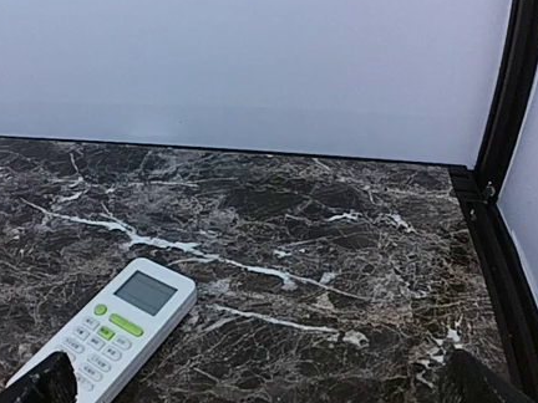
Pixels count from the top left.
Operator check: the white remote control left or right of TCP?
left
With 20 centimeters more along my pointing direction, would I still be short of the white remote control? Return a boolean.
false
